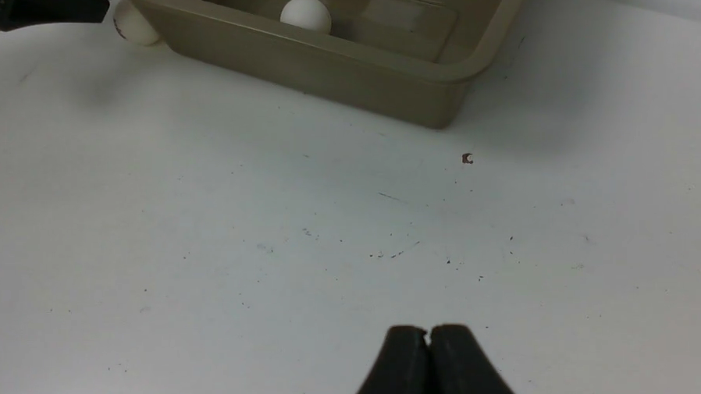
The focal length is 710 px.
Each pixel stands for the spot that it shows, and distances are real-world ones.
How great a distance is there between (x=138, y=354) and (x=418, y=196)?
20.6 centimetres

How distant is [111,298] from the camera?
46.8 centimetres

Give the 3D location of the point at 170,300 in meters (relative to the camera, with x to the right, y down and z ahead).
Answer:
(-0.114, 0.066, 0.463)

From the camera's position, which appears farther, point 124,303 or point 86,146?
point 86,146

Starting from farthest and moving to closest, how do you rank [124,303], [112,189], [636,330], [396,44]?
1. [396,44]
2. [112,189]
3. [124,303]
4. [636,330]

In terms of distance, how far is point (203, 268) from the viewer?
1.556 ft

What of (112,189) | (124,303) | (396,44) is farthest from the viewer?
(396,44)

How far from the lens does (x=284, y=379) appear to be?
16.75 inches

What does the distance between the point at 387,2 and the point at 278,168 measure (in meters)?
0.19

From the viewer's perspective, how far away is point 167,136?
21.34 inches

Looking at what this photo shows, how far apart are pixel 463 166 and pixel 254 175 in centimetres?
15.0

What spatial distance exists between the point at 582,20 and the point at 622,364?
30.0 cm

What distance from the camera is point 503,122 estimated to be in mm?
523

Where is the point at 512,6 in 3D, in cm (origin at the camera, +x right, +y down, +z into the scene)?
(10.7, -12.6, 46.2)

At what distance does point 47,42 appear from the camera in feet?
2.00

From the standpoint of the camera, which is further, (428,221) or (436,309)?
(428,221)

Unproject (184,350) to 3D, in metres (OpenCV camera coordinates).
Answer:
(-0.101, 0.094, 0.442)

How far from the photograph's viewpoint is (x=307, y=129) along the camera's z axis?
53.4 centimetres

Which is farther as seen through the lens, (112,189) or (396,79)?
(112,189)

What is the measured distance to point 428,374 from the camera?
9.8 centimetres

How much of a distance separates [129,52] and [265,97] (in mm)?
128

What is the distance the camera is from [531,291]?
443 millimetres

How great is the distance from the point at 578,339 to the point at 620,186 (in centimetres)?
12.2
